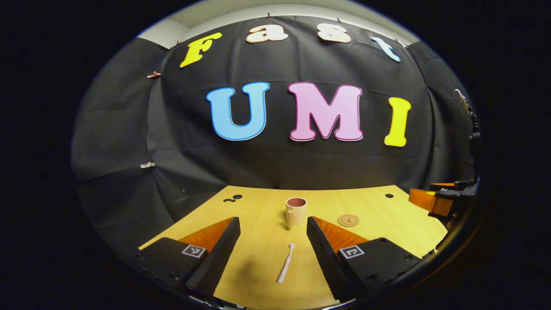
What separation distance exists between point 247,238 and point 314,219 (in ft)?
1.240

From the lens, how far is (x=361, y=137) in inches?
22.82

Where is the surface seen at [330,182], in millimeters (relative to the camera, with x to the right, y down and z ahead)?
(302, 152, 699)

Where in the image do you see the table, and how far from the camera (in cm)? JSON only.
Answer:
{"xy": [258, 215], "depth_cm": 53.0}

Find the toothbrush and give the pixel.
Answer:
(285, 269)

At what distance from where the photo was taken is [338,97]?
0.530 m

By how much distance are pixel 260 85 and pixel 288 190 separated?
0.638 metres

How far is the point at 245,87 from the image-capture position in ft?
1.861

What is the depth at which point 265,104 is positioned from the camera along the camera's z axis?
0.591 meters

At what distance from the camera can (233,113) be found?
0.619 metres

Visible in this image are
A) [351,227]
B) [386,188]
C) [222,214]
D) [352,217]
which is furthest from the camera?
[386,188]

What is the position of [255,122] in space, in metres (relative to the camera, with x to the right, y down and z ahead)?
(-0.094, -0.191, 0.622)

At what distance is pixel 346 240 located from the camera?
81 millimetres

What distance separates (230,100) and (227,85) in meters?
0.097

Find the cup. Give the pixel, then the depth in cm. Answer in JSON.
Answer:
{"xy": [295, 211], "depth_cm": 44.3}

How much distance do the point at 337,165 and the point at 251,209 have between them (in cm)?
48.8

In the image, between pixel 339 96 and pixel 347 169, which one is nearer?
pixel 339 96

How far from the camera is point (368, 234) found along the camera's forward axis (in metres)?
0.330

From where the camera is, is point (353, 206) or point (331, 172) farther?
point (331, 172)

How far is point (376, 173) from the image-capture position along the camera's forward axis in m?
0.641
